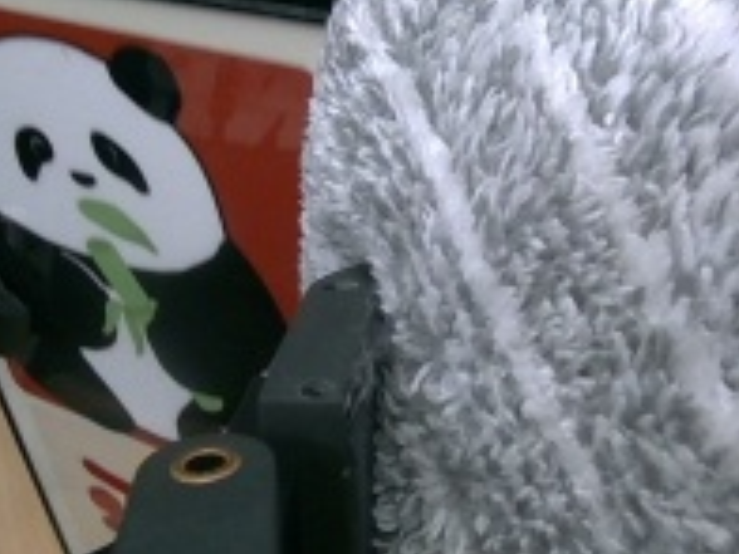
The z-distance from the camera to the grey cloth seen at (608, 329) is 8cm.
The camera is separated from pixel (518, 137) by 9cm.
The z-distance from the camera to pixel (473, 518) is 8cm.
